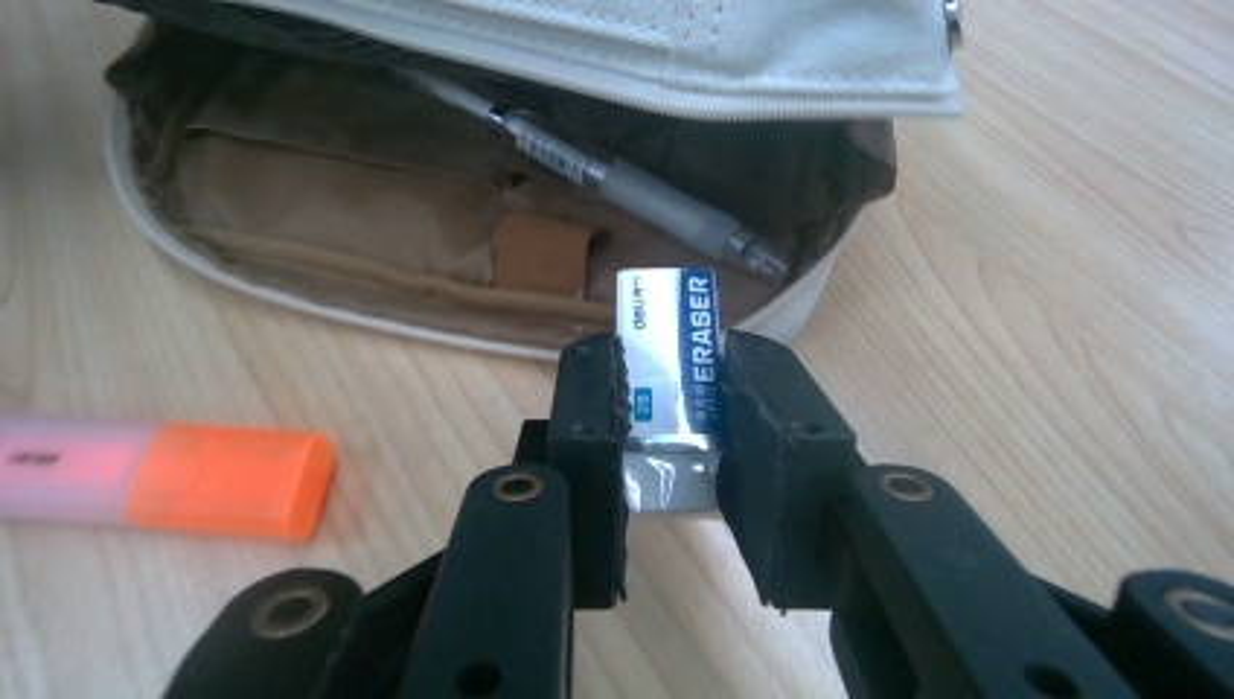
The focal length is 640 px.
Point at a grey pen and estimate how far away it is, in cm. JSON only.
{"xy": [633, 187], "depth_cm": 16.6}
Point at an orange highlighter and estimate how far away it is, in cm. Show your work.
Pixel: (208, 479)
Opposite edges: (161, 525), (168, 424)
Apparent span = √((168 - 161)² + (525 - 424)²) = 101 px
True span ≈ 2.3 cm
Distance = focal length × true span / apparent span = 640 × 2.3 / 101 = 14.6 cm
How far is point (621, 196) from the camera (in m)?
0.17
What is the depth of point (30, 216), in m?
0.20
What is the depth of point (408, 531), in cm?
14.8
